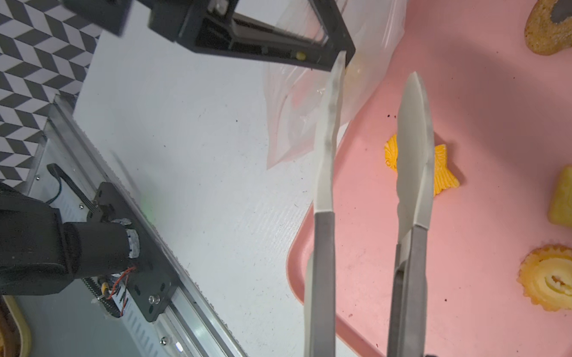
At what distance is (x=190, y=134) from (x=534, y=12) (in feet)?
1.151

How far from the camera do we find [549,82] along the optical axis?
172 mm

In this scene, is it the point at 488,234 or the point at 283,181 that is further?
the point at 283,181

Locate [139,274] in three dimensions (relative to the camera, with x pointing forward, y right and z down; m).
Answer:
(0.394, -0.179, 0.116)

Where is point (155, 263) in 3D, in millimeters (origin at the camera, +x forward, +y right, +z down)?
(380, -155, 100)

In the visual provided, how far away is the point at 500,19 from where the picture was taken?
19.6 cm

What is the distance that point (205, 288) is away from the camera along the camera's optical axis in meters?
0.339

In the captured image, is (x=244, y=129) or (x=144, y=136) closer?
(x=244, y=129)

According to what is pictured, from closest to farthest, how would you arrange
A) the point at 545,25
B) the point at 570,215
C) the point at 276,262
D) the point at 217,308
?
the point at 570,215 < the point at 545,25 < the point at 276,262 < the point at 217,308

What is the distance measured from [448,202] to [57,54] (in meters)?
0.661

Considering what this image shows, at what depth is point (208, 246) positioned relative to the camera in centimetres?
34.3

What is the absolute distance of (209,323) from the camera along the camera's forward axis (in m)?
0.332

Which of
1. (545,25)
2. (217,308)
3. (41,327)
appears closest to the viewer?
(545,25)

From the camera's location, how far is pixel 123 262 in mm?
390

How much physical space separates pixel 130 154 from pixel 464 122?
426 mm

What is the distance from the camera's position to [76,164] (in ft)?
1.760

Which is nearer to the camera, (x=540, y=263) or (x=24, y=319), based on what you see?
(x=540, y=263)

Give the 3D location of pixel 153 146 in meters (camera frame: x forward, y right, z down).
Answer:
(0.424, -0.166, -0.036)

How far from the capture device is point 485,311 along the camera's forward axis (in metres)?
0.170

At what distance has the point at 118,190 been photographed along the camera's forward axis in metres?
0.443

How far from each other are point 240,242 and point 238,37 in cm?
21.7

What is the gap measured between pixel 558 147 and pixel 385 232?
12.9 cm

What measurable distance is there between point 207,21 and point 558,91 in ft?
0.702
